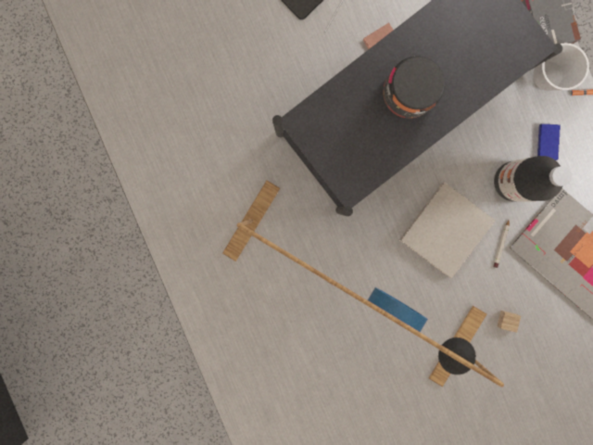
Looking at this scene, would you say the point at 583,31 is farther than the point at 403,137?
Yes

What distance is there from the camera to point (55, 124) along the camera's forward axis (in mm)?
2461

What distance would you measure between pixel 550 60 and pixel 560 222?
29.9 centimetres

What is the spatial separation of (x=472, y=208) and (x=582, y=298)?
10.61 inches

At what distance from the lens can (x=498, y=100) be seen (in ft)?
5.414

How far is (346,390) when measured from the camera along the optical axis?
166.1cm

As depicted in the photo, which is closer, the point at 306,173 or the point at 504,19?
the point at 504,19

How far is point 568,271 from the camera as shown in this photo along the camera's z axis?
1643 mm

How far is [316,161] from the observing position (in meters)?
1.399

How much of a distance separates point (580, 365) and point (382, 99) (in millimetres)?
665

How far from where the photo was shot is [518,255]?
5.430ft

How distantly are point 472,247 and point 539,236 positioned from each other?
0.432 ft

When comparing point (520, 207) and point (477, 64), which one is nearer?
point (477, 64)

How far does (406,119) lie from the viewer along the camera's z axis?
1398 mm

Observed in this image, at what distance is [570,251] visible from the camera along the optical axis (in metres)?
1.643

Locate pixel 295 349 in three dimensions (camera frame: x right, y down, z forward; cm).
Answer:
(-0.3, 23.9, 166.0)

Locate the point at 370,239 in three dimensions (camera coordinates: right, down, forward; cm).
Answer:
(13.8, 3.2, 165.6)
